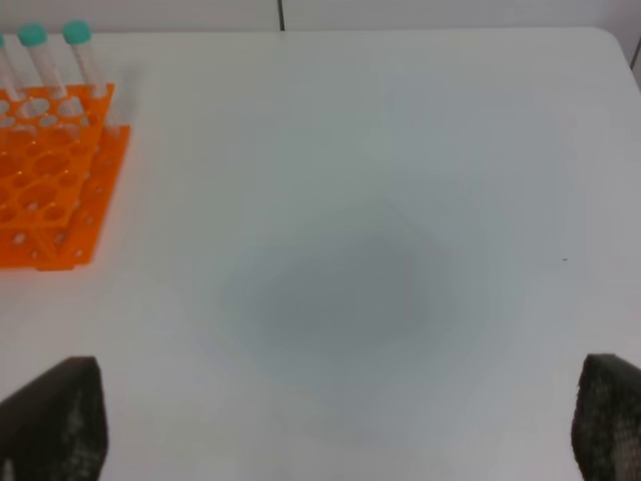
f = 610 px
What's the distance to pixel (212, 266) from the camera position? Roughly 473 millimetres.
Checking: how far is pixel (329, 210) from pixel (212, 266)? Around 106 millimetres.
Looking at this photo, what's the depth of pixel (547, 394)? The camera is 396 millimetres from pixel (547, 394).
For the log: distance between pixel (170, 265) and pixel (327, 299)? Straight line: 126 millimetres.
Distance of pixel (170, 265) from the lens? The depth is 474 millimetres.
